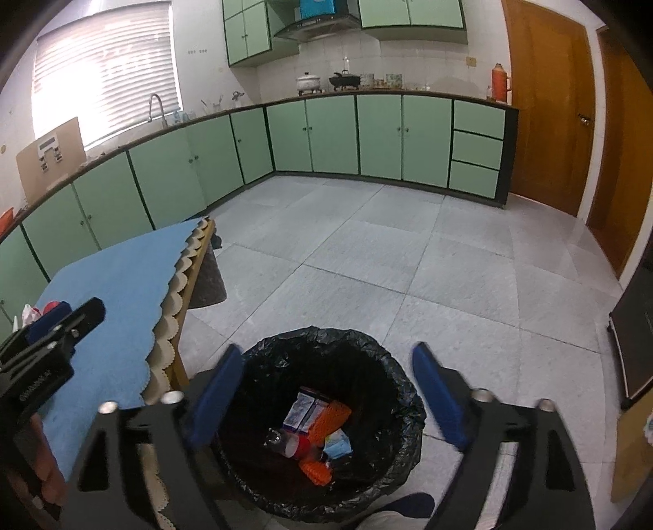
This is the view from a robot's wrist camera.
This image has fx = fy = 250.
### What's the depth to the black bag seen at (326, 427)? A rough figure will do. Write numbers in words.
fifty centimetres

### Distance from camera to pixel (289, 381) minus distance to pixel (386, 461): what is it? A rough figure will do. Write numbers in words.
twenty centimetres

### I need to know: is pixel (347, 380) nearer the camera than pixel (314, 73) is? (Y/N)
Y

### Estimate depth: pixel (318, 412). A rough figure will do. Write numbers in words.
fifty-two centimetres

